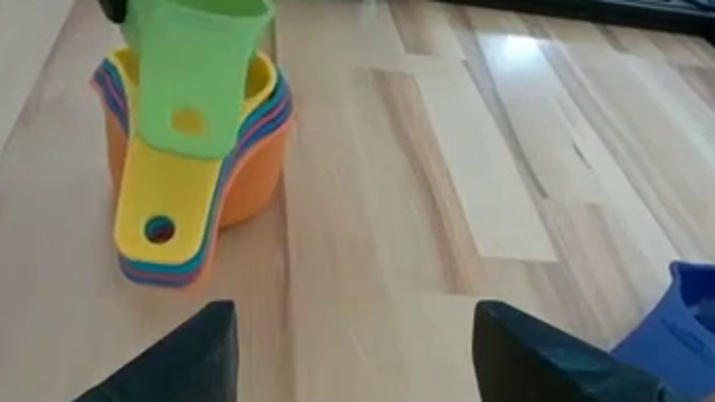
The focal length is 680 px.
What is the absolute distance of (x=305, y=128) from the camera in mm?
389

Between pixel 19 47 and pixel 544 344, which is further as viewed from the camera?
pixel 19 47

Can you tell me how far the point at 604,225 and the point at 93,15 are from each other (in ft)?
1.139

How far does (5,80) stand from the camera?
36.7 cm

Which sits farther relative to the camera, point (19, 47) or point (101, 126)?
point (19, 47)

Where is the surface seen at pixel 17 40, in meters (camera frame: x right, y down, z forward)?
(-0.208, -0.098, 0.401)

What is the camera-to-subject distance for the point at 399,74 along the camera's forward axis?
0.465 m

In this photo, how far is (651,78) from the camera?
1.783 feet

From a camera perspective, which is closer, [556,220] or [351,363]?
[351,363]

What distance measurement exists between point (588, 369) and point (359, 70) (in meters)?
0.394

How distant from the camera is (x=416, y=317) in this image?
29.4 centimetres

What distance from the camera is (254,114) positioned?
271 mm

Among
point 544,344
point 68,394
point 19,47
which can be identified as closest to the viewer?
point 544,344

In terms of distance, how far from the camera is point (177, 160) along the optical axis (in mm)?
240

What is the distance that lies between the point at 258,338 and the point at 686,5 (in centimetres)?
54.5

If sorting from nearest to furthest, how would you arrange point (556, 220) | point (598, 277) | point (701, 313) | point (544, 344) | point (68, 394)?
1. point (544, 344)
2. point (68, 394)
3. point (701, 313)
4. point (598, 277)
5. point (556, 220)

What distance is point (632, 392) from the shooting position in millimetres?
76

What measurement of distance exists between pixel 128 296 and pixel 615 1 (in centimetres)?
51.3

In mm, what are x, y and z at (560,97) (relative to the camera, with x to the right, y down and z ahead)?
(140, -72, 487)

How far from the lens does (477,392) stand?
0.269m

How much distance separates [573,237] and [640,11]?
0.339 m

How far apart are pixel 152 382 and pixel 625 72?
1.751ft

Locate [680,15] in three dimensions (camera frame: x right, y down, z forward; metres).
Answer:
(0.281, -0.162, 0.620)
